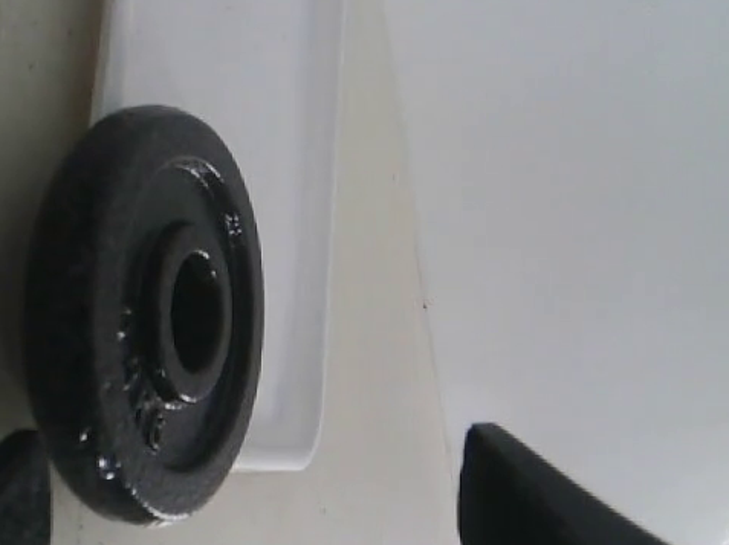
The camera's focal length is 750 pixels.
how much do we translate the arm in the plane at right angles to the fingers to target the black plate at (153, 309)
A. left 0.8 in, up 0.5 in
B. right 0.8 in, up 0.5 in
A. left 0.8 in, up 0.5 in
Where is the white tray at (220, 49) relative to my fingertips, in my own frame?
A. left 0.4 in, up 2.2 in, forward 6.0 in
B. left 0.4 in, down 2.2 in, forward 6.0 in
A. left 0.4 in, up 2.2 in, forward 6.0 in
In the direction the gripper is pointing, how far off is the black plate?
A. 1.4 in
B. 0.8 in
A. 1.4 in
